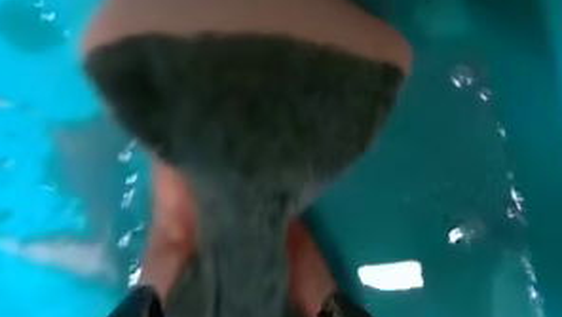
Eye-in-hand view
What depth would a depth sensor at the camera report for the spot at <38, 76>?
4.9 inches
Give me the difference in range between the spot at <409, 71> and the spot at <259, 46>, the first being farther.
1.0 inches
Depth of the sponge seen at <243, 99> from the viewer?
3.6 inches
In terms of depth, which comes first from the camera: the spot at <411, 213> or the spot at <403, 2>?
the spot at <403, 2>
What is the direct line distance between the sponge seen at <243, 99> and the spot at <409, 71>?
1.5 inches
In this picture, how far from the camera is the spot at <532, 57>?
4.2 inches
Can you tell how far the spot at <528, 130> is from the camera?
4.6 inches
